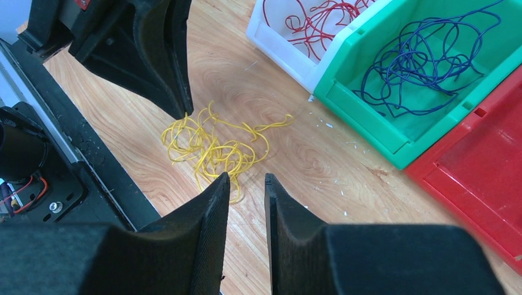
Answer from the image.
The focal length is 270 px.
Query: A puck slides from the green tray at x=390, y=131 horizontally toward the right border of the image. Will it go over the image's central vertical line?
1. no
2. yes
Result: 1. no
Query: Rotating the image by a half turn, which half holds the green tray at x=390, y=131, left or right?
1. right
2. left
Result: 2. left
